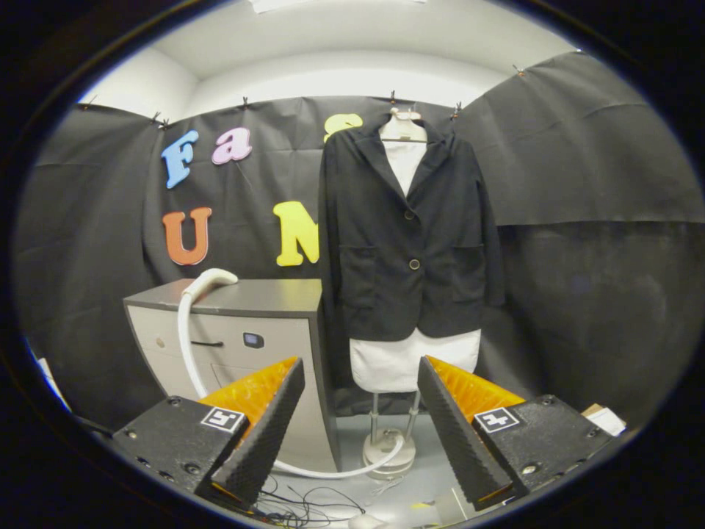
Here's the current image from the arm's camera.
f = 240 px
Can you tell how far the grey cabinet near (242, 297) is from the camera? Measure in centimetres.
48.9 centimetres.
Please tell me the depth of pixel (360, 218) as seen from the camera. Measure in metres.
0.522 metres.
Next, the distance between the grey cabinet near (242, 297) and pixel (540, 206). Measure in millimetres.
856 millimetres.
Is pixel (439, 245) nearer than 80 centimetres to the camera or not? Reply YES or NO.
YES.
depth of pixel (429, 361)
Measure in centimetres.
13.4 centimetres.
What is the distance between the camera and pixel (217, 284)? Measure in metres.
0.607 metres.
